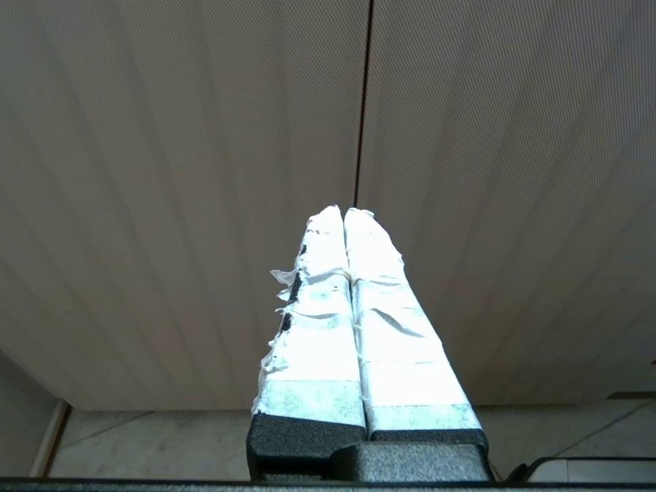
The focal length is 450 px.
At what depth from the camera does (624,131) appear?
323 mm

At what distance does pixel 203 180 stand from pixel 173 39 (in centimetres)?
10.7

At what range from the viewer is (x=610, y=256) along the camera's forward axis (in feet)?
1.428

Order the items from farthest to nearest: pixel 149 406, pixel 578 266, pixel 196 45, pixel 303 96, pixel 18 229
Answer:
pixel 149 406 > pixel 578 266 > pixel 18 229 > pixel 303 96 > pixel 196 45

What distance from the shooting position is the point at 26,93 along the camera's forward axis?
27.8cm

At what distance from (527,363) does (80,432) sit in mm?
716

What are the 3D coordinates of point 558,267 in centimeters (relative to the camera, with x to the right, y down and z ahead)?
(22.5, 2.1, 44.5)

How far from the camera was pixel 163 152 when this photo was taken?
31.6 centimetres

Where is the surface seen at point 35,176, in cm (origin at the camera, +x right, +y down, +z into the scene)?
(-22.4, -5.3, 32.9)

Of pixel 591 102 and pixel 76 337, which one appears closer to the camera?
pixel 591 102

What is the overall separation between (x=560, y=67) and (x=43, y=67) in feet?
1.047

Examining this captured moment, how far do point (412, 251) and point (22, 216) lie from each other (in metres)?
0.340

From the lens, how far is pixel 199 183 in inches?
13.32

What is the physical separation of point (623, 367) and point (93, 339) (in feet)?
2.312

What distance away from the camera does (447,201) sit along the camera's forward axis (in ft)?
1.202

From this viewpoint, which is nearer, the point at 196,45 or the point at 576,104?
the point at 196,45

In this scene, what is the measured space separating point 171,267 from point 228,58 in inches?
8.71

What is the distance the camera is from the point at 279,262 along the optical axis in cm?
41.8

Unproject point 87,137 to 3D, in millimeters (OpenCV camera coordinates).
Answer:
(-169, -76, 304)

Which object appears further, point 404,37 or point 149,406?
point 149,406

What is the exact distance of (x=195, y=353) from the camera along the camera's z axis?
21.83 inches

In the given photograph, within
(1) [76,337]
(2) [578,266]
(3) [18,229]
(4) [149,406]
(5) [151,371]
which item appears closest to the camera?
(3) [18,229]

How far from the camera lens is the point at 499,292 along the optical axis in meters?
0.472
